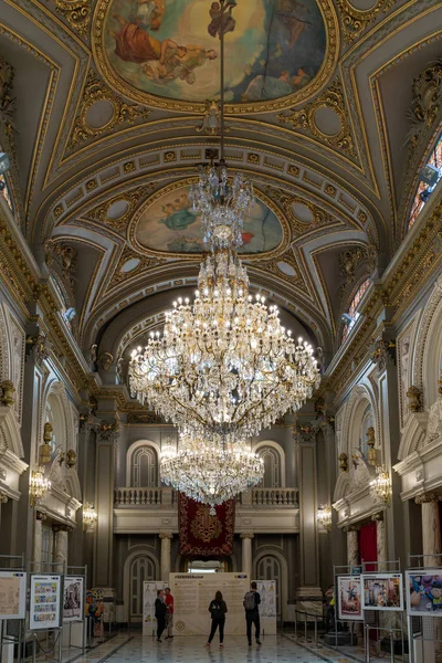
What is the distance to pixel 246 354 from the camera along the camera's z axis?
1393cm

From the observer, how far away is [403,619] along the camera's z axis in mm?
14969

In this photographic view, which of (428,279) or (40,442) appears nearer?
(428,279)

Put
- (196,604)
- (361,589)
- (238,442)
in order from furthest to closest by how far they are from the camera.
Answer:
(196,604)
(238,442)
(361,589)

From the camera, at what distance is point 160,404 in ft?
49.8

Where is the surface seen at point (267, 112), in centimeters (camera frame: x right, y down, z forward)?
(89, -417, 1600)

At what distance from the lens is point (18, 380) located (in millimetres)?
15953

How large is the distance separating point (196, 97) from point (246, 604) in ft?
37.4

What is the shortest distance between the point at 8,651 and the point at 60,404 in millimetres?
8359

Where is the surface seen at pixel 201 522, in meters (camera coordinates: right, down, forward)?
(-0.57, 5.57, 24.58)

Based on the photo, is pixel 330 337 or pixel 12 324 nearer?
pixel 12 324

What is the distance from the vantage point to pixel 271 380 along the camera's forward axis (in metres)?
14.5

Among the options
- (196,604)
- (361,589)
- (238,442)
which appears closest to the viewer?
(361,589)

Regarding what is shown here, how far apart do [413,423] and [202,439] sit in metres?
4.25

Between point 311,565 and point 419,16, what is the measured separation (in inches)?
639

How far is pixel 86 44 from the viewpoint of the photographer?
13906 millimetres

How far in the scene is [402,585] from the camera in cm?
1273

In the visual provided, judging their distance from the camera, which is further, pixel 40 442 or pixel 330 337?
pixel 330 337

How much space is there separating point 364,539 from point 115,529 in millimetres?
7861

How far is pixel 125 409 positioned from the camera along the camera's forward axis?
27.4m

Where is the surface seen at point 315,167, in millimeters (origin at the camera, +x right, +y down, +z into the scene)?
(1930, -3353, 17188)

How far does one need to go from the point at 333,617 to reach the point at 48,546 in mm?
7099

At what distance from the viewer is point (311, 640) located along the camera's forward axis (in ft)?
65.5
